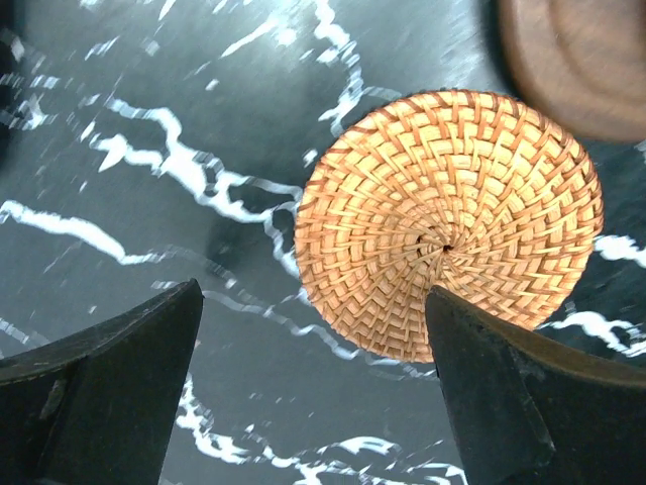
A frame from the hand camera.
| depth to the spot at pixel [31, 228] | 0.155 meters |
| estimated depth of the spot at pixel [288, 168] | 0.139 meters |
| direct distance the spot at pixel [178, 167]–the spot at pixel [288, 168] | 0.040 meters |
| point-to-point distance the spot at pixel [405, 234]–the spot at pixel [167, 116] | 0.092 meters |
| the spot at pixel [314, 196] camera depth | 0.138 meters |
